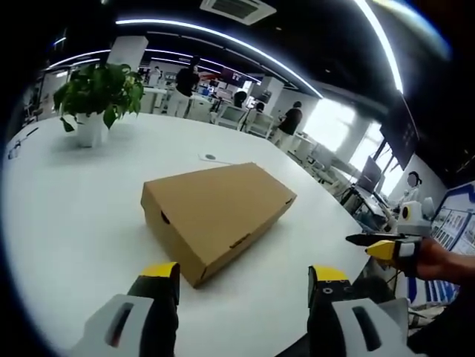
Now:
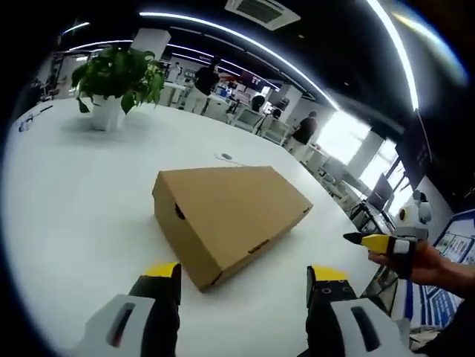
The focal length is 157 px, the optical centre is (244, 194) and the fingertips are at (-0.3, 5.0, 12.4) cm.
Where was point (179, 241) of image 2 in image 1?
[169, 243]
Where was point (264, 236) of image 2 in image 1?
[245, 231]
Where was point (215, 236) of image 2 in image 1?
[199, 235]
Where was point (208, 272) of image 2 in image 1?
[197, 269]
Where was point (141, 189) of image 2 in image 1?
[128, 199]
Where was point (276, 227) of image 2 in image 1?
[258, 220]
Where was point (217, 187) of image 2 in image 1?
[198, 190]
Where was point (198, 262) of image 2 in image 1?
[187, 260]
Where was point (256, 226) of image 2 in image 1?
[238, 221]
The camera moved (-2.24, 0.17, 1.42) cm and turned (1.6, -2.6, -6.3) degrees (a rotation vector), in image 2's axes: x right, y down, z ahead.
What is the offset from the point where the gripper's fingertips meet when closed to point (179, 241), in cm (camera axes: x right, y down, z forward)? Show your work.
Match in image 1: (169, 243)
Lens distortion: too large to triangulate
Estimated depth ≈ 18.3 cm
Right of the camera ≈ -8.3 cm
Down from the camera ≈ 6.1 cm
Offset = (right, down, depth) - fingertips = (-8.3, 6.1, 18.3) - (-0.3, 5.0, 12.4) = (-8.0, 1.1, 5.9) cm
Between the fingers? no
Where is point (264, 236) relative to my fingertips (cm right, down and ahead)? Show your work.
Match in image 1: (245, 231)
Lens distortion: too large to triangulate
Estimated depth ≈ 19.3 cm
Right of the camera ≈ 2.5 cm
Down from the camera ≈ 5.4 cm
Offset = (right, down, depth) - fingertips = (2.5, 5.4, 19.3) - (-0.3, 5.0, 12.4) = (2.8, 0.4, 6.9) cm
Between the fingers? no
